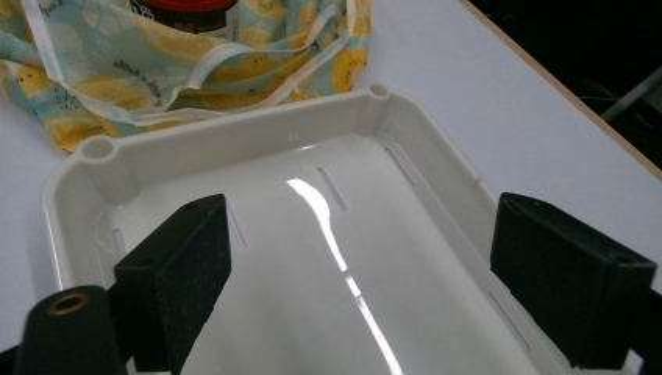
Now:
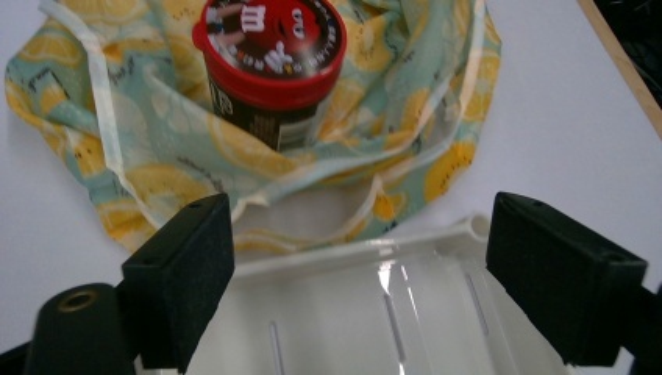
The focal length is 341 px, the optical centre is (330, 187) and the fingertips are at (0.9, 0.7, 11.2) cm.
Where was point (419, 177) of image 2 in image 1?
[325, 74]
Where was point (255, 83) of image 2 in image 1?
out of view
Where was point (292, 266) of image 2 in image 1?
[226, 127]
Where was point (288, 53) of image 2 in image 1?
out of view
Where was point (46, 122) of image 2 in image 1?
out of view
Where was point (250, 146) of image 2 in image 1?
[173, 32]
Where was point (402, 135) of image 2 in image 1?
[300, 36]
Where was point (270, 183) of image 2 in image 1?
[196, 66]
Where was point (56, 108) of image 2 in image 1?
out of view
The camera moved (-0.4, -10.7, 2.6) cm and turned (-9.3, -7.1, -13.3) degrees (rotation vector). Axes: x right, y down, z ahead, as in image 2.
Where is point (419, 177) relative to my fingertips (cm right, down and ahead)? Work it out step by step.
In image 1: (325, 74)
Lens distortion: small
With the camera's turn undone = (325, 74) rotated by (9.3, 7.1, 13.3) degrees = (403, 14)
Shift in y = 14 - 177 = -163 px
Pixels from centre = 14 - 187 = -173 px
Depth = (focal length × move down - pixels from centre × move ahead) / shift = (341 × (-10.7) - (-173) × 2.6) / (-163) = (-3648.7 - (-449.8)) / (-163) = -3198.9 / (-163) = 19.6 cm
Right of the camera = (x - centre x) × depth / focal length = (419 - 330) × 19.6 / 341 = 5.1 cm
Down from the camera = (y - centre y) × depth / focal length = (177 - 187) × 19.6 / 341 = -0.6 cm
From the fingertips = (right, down, depth) - fingertips = (5.1, -0.6, 19.6) - (0.9, 0.7, 11.2) = (4.2, -1.3, 8.4) cm
Would the fingertips close on that exact spot? no
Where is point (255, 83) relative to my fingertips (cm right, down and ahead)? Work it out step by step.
In image 1: out of view, so can't triangulate
Depth by eye ≈ 13.6 cm
Right of the camera = (x - centre x) × depth / focal length = (255 - 330) × 13.6 / 341 = -3.0 cm
Down from the camera = (y - centre y) × depth / focal length = (83 - 187) × 13.6 / 341 = -4.1 cm
From the fingertips = (right, down, depth) - fingertips = (-3.0, -4.1, 13.6) - (0.9, 0.7, 11.2) = (-3.9, -4.8, 2.4) cm
Would the fingertips close on that exact spot? no
